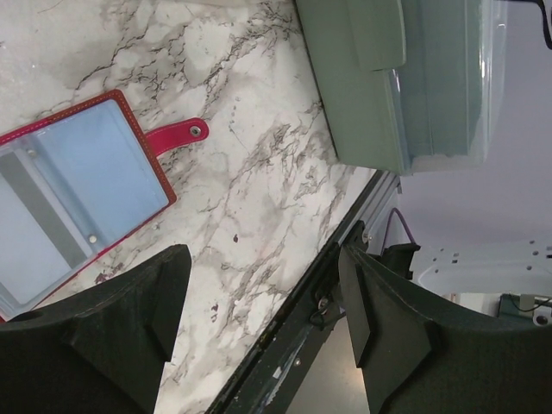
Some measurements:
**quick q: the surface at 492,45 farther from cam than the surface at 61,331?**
Yes.

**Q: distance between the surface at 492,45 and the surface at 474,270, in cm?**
26.1 centimeters.

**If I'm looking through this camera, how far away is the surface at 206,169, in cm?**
34.4 centimeters.

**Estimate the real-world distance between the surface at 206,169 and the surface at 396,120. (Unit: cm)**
25.9 centimeters.

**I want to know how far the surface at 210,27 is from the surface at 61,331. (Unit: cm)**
33.5 centimeters.

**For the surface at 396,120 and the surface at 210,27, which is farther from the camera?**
The surface at 396,120.

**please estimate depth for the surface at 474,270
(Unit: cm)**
40.5 centimeters.

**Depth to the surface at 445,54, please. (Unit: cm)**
38.2 centimeters.

